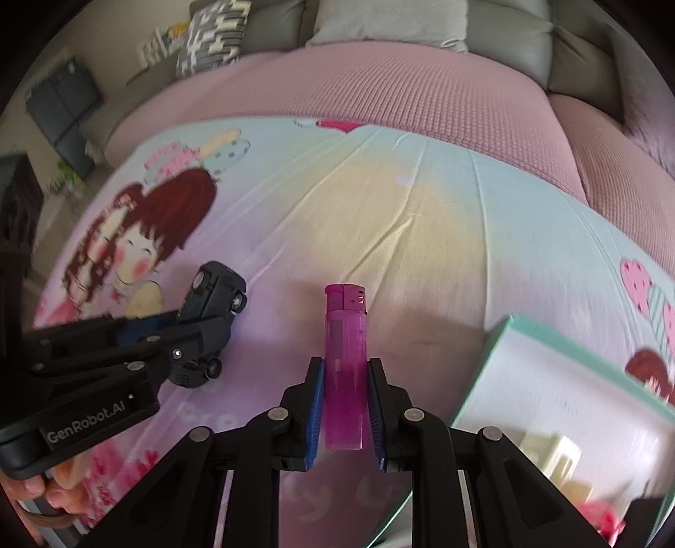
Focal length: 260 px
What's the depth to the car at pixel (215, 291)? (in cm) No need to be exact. Its depth is about 13 cm.
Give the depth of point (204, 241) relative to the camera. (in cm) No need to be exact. About 18 cm.
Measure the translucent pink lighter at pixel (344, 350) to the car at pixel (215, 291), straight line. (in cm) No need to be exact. Estimated: 8 cm.
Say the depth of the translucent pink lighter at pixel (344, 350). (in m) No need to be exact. Its depth is about 0.12 m.
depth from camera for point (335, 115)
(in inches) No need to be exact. 10 in or so.
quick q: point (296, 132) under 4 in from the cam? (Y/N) N
